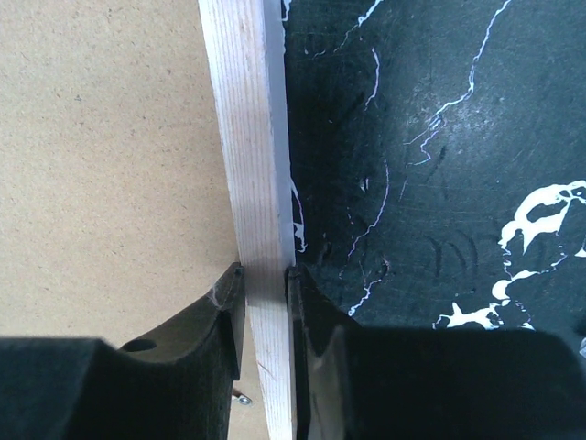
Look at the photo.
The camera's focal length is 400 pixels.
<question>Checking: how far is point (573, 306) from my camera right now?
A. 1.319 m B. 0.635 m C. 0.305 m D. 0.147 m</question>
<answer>D.</answer>
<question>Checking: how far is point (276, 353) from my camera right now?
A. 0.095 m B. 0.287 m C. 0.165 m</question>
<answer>C.</answer>
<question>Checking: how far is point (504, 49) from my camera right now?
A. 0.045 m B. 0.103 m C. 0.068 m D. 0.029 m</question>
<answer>B.</answer>
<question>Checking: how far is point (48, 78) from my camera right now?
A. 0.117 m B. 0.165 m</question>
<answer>A.</answer>
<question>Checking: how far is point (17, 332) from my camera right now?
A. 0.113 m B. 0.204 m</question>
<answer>B.</answer>
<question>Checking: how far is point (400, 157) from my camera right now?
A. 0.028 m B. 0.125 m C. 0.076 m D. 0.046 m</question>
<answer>B.</answer>
